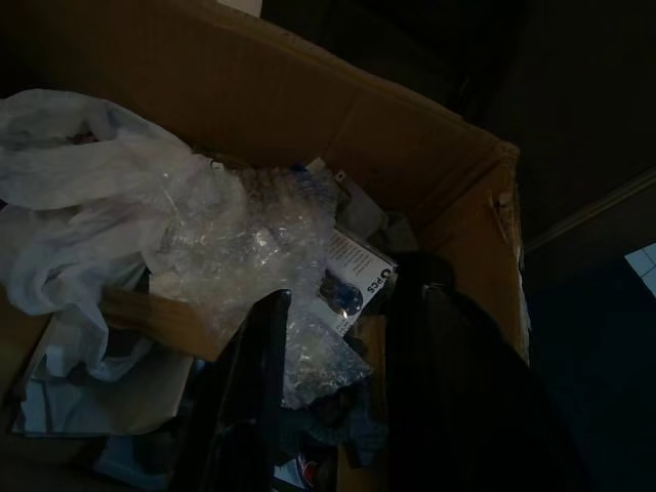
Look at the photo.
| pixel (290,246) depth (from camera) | 295 mm. |
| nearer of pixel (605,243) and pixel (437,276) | Pixel (437,276). |
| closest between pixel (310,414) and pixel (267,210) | Pixel (310,414). |
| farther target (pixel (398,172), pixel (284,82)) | Pixel (398,172). |
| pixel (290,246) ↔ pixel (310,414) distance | 110 mm. |
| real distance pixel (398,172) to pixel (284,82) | 124 mm. |
